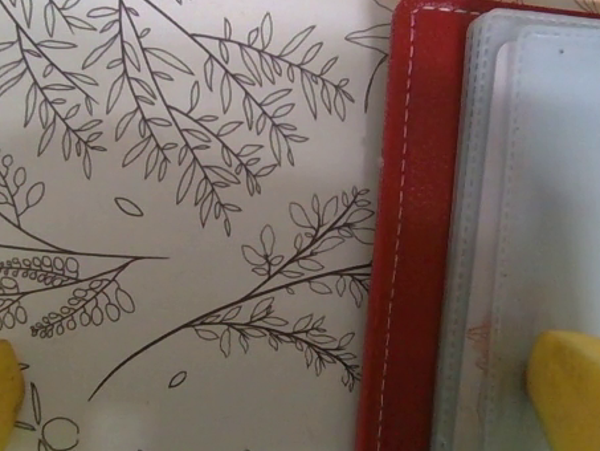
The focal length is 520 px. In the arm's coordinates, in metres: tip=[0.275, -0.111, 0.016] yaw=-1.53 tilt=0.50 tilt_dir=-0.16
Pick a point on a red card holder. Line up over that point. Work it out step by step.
Red card holder: at (432, 23)
Where the gripper would land: (268, 350)
Error right in the picture ≈ 0.031 m
Error up in the picture ≈ 0.061 m
Picture right, in the arm's axes = (cos(yaw), sin(yaw)) = (cos(-1.53), sin(-1.53)) = (0.041, -0.999)
Picture up, in the arm's axes = (-sin(yaw), cos(yaw)) = (0.999, 0.041)
Move = error right * picture right + error up * picture up = 0.031 * (0.041, -0.999) + 0.061 * (0.999, 0.041) = (0.062, -0.028) m
New position = tip + move = (0.275, -0.111) + (0.062, -0.028) = (0.337, -0.139) m
Distance to move = sqrt(0.062^2 + (-0.028)^2) = 0.068 m
Already lined up (within 0.02 m)? 0.068 >= 0.02, so no
